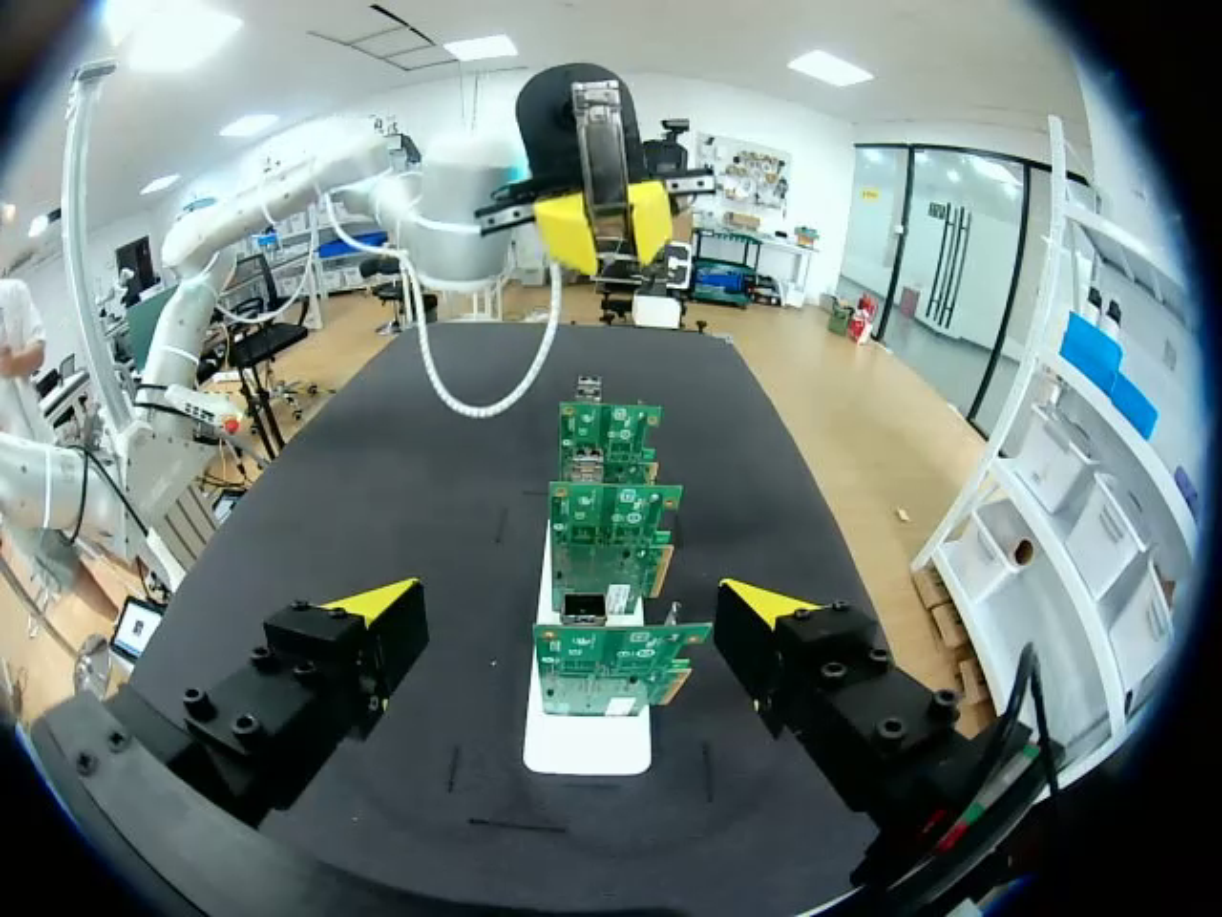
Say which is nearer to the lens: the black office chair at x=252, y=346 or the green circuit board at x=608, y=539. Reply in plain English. The green circuit board is in front.
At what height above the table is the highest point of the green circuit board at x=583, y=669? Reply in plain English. Its top is 0.141 m up.
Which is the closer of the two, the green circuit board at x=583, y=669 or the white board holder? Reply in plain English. The green circuit board is nearer the lens.
